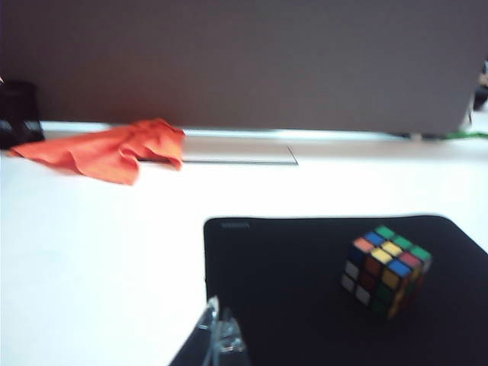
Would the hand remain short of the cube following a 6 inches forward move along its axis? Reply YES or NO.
YES.
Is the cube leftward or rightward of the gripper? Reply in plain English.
I'd say right.
